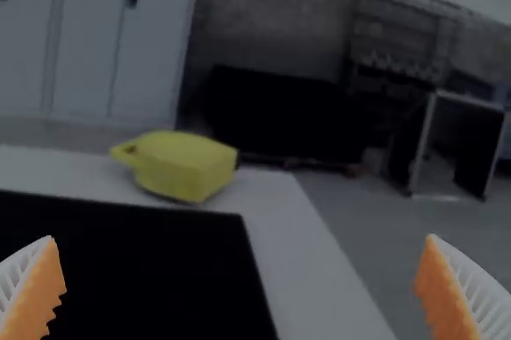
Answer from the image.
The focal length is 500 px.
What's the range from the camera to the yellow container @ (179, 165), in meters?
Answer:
Maybe 0.928 meters.
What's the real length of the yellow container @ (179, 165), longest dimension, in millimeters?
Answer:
260 millimeters.
